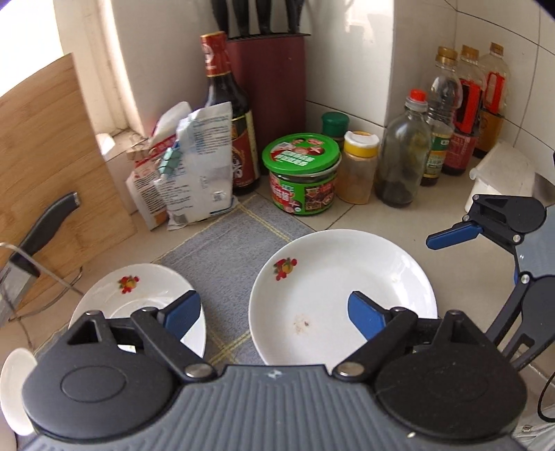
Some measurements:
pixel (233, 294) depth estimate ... 28.3 cm.
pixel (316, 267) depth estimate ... 28.2 cm.
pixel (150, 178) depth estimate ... 33.2 cm.
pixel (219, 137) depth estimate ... 30.3 cm.
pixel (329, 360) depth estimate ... 22.2 cm.
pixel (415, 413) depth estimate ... 3.9 cm.
